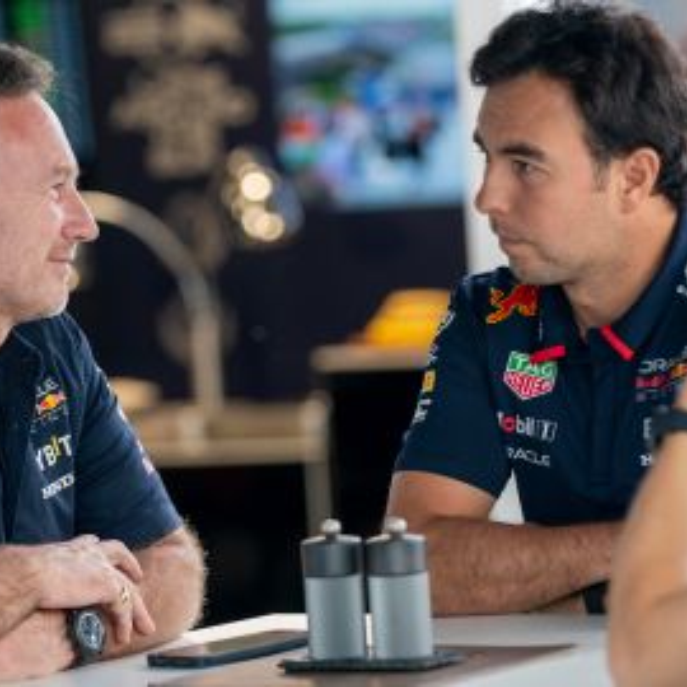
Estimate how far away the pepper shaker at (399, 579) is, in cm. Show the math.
Edge pixels: (394, 516), (403, 659)
Real size ~ 14.5 cm
Apparent size = sqrt((403 - 394)**2 + (659 - 516)**2) = 143 px
Focal length ~ 4030 px
Distance from the camera = focal length * real size / apparent size = 4030 * 14.5 / 143 = 408.6 cm
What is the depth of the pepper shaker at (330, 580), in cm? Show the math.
Edge pixels: (329, 518), (337, 659)
Real size ~ 14.4 cm
Apparent size = sqrt((337 - 329)**2 + (659 - 518)**2) = 141 px
Distance from the camera = focal length * real size / apparent size = 4030 * 14.4 / 141 = 411.6 cm
